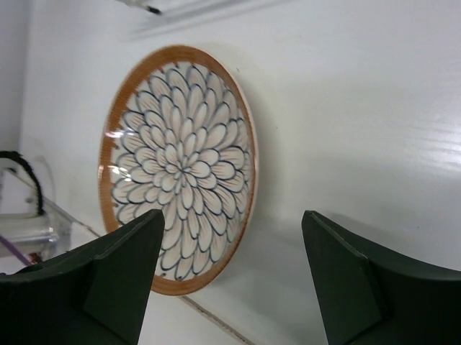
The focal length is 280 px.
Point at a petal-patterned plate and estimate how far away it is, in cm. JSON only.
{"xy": [180, 149], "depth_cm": 25.5}
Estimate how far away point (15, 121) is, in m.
0.692
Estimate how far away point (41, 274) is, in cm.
6.7
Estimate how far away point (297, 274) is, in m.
0.189
